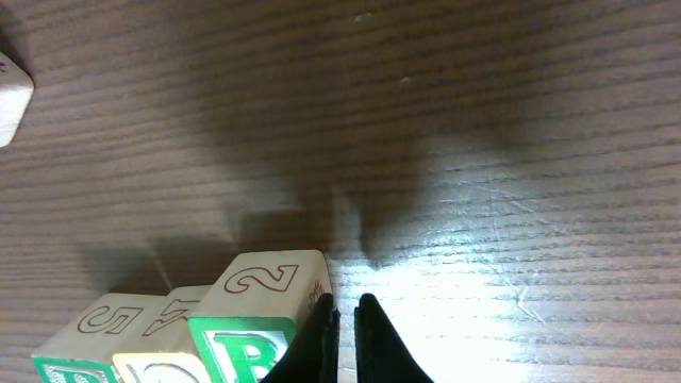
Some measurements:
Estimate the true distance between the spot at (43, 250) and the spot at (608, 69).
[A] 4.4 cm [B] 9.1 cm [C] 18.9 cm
[C] 18.9 cm
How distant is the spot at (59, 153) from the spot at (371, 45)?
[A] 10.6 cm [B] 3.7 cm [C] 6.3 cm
[A] 10.6 cm
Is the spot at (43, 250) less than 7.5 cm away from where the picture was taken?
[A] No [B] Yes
[A] No
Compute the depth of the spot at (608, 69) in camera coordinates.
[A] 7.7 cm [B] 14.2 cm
[A] 7.7 cm
